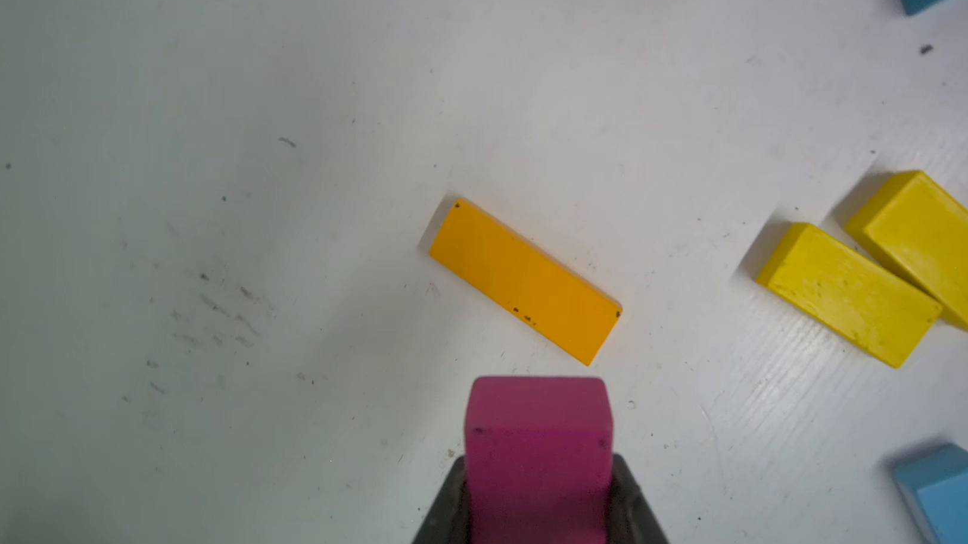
To grasp the longer yellow block seen at (542, 293), the gripper must open about 3cm.
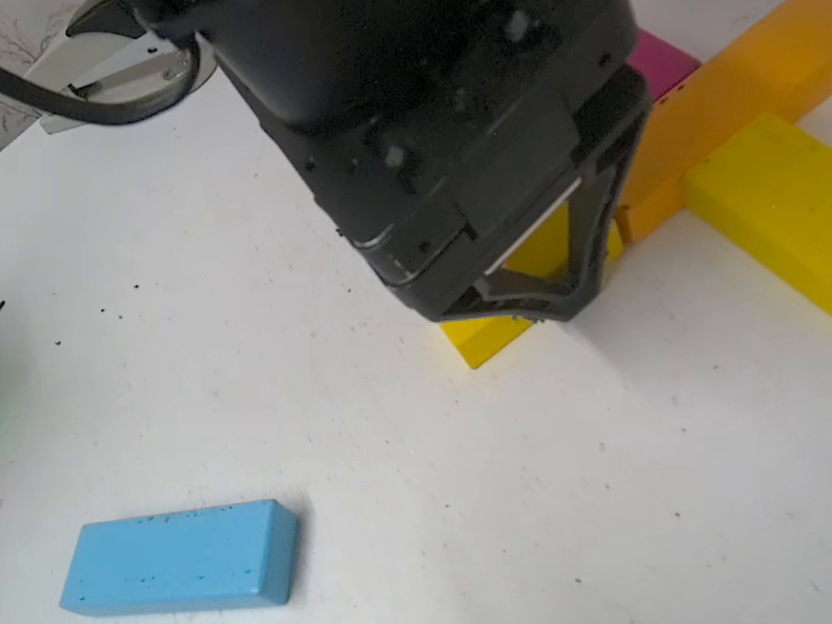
To grasp the light blue block seen at (215, 556), the gripper must open about 3cm.
